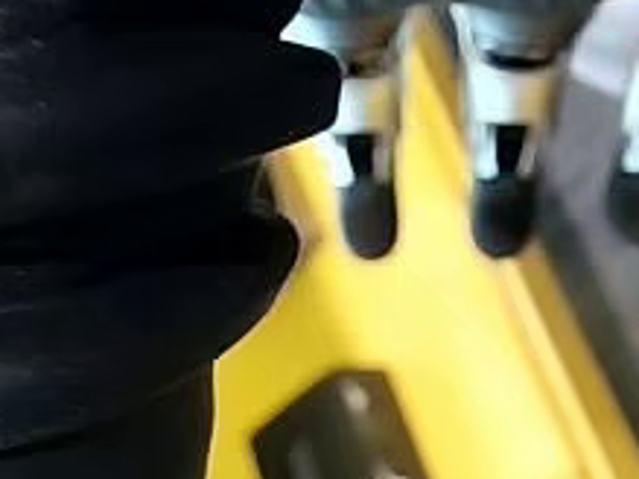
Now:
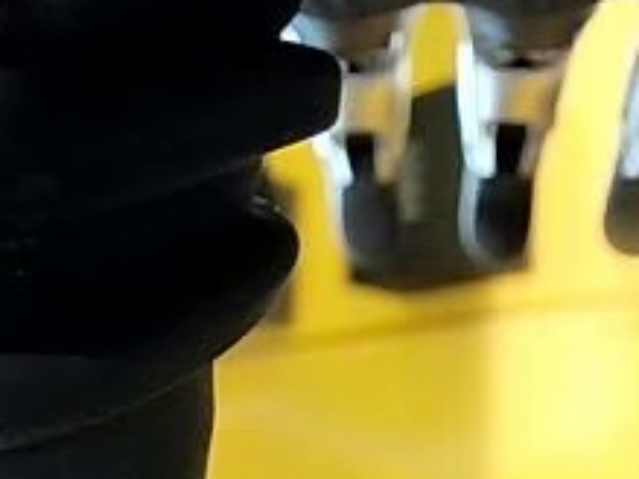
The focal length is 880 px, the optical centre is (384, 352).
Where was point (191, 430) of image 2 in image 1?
on the gripper
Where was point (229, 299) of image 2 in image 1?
on the gripper
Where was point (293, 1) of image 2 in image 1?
on the gripper
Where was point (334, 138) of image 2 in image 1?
on the gripper
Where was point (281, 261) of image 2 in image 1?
on the gripper
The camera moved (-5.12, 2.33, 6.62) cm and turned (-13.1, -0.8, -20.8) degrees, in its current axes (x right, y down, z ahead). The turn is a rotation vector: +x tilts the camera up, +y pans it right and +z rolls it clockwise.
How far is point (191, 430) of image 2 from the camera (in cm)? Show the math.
In image 1: it moves with the camera, so can't triangulate
Depth by eye: about 6.4 cm
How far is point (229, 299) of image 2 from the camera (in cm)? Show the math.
In image 1: it moves with the camera, so can't triangulate
Depth by eye: about 6.0 cm
